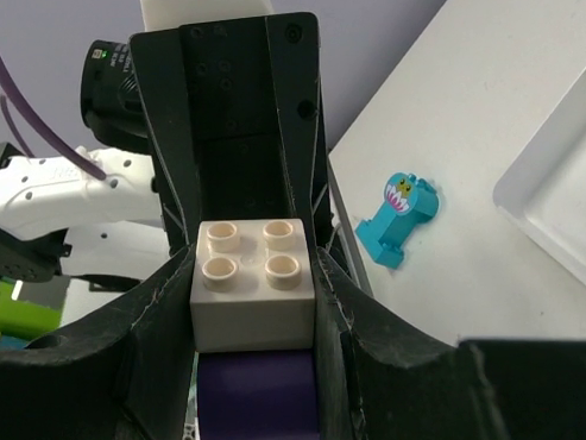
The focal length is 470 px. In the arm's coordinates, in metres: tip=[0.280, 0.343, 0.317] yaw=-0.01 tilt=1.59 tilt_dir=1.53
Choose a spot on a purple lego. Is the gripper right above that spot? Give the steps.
Purple lego: pixel (257, 395)
Where the gripper would land: (256, 254)
Offset right in the image ≈ 0.004 m
Offset up in the image ≈ -0.046 m
Image right, in the arm's axes = (cos(yaw), sin(yaw)) = (cos(-0.01), sin(-0.01)) = (1.000, -0.010)
Image up, in the arm's axes = (-sin(yaw), cos(yaw)) = (0.010, 1.000)
Move = offset right × image right + offset up × image up = 0.004 × (1.000, -0.010) + (-0.046) × (0.010, 1.000) = (0.004, -0.046) m
New position = tip + move = (0.280, 0.343) + (0.004, -0.046) = (0.284, 0.297) m
Distance to move = √(0.004² + (-0.046)²) = 0.046 m
Lined up (within 0.02 m)? 0.046 ≥ 0.02, so no
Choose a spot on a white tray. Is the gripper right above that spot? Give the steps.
White tray: pixel (571, 189)
Where the gripper would land: (256, 254)
Offset right in the image ≈ -0.002 m
Offset up in the image ≈ 0.173 m
Image right, in the arm's axes = (cos(yaw), sin(yaw)) = (cos(-0.01), sin(-0.01)) = (1.000, -0.010)
Image up, in the arm's axes = (-sin(yaw), cos(yaw)) = (0.010, 1.000)
Move = offset right × image right + offset up × image up = -0.002 × (1.000, -0.010) + 0.173 × (0.010, 1.000) = (0.000, 0.173) m
New position = tip + move = (0.280, 0.343) + (0.000, 0.173) = (0.280, 0.516) m
Distance to move = √(0.000² + 0.173²) = 0.173 m
Lined up (within 0.02 m)? 0.173 ≥ 0.02, so no
